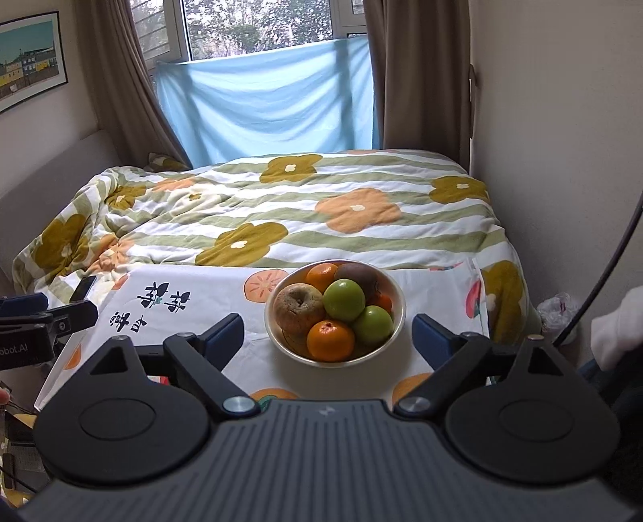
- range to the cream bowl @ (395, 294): 43.2 cm
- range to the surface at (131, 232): 110.2 cm
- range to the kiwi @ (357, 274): 43.0 cm
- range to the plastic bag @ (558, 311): 65.9 cm
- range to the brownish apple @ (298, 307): 38.5 cm
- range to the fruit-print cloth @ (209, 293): 51.2 cm
